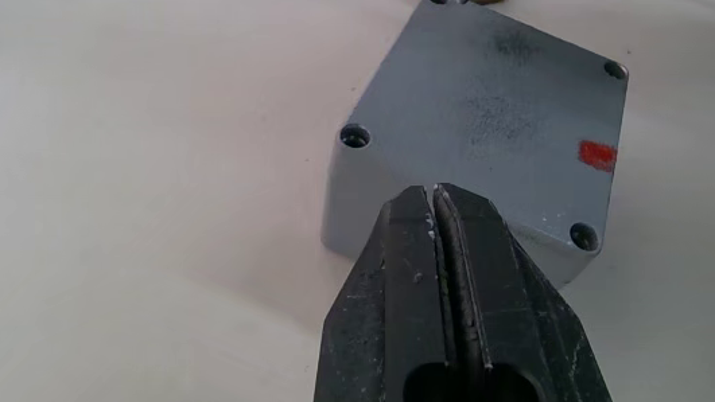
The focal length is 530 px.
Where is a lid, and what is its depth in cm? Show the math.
Position in the image: (488, 106)
Endpoints: (348, 121), (616, 161)
Span in pixels = √((616 − 348)² + (161 − 121)²) = 271 px
Real span ≈ 7.2 cm
Distance from the camera = focal length × real span ÷ span in pixels = 530 × 7.2 ÷ 271 = 14.1 cm
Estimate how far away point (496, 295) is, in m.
0.063
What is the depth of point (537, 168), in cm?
13.5
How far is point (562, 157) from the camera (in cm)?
13.8
